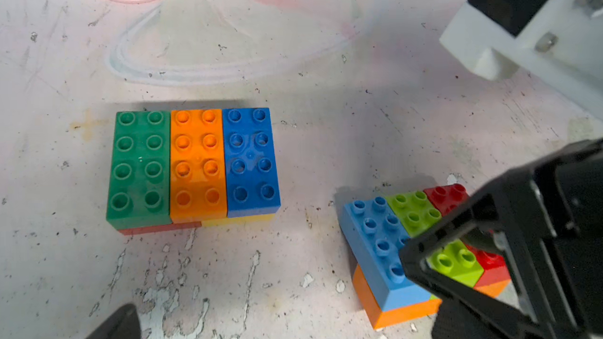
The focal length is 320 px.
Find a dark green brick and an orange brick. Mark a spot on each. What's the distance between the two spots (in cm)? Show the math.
Dark green brick: at (138, 185), depth: about 18.2 cm
Orange brick: at (198, 151), depth: about 19.7 cm
Difference across the image: about 3.4 cm
Depth difference = 19.7 - 18.2 = 1.5 cm
Total distance = sqrt(difference across the image^2 + depth difference^2) = sqrt(3.4^2 + 1.5^2) = 3.7 cm
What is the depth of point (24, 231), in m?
0.20
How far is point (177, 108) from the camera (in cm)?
24.8
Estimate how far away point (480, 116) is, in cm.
30.4
